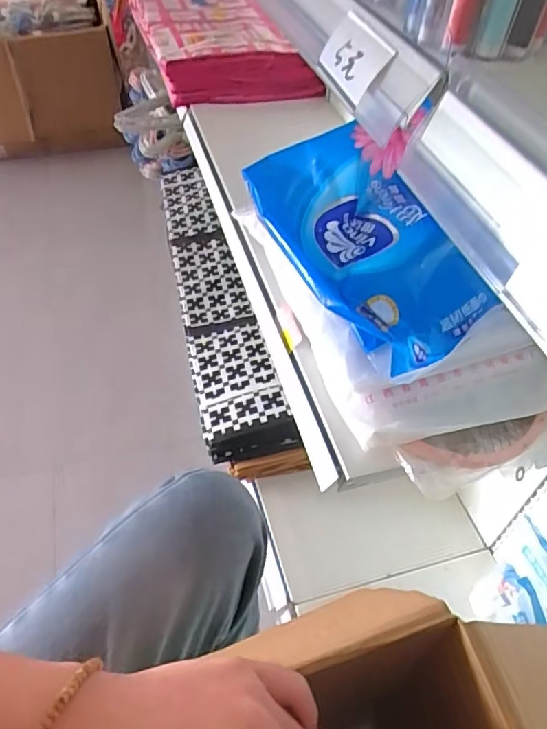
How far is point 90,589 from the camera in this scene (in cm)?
40.2

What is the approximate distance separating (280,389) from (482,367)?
41.4 cm

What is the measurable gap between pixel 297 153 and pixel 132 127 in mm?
991

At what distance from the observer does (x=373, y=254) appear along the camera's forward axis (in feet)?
2.015

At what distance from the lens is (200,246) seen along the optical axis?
1.323 meters

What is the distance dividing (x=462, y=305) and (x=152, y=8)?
1338 mm

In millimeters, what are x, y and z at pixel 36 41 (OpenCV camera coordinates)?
(-791, -1077, 1813)

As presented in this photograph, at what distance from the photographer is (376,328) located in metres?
0.548

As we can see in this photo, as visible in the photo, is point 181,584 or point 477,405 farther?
point 477,405

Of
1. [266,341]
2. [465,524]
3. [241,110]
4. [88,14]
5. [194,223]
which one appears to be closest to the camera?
[465,524]

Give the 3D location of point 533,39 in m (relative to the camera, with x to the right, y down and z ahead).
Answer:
(0.132, -0.165, 0.276)

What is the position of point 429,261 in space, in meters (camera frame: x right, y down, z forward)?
(0.169, -0.112, 0.587)

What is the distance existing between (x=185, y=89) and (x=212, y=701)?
1168 millimetres

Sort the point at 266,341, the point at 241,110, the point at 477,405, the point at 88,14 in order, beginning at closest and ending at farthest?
1. the point at 477,405
2. the point at 266,341
3. the point at 241,110
4. the point at 88,14

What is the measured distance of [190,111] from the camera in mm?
1143

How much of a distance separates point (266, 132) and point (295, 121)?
6.7 cm

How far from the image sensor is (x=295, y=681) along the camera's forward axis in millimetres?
273

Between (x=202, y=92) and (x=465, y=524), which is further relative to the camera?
(x=202, y=92)

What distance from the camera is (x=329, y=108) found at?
1.181 meters

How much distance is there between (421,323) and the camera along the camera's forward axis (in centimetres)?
59.5

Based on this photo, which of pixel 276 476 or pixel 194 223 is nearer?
pixel 276 476

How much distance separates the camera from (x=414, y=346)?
0.569m

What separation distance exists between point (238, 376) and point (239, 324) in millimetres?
160
